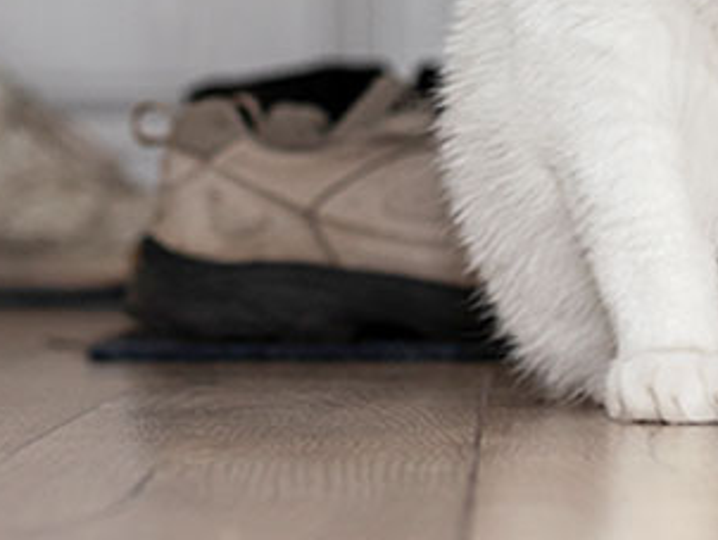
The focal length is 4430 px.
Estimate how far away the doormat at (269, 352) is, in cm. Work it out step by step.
Edges: (90, 347), (500, 347)
True span parallel to the image plane: about 15.5 cm
Span in the image = 500 - 90 = 410 px
Distance = focal length * true span / span in the image = 4430 * 15.5 / 410 = 167.5 cm
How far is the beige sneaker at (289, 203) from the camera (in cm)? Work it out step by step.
Edges: (127, 310), (489, 312)
True span parallel to the image plane: about 13.7 cm
Span in the image = sqrt((489 - 127)^2 + (312 - 310)^2) = 362 px
Distance = focal length * true span / span in the image = 4430 * 13.7 / 362 = 167.7 cm
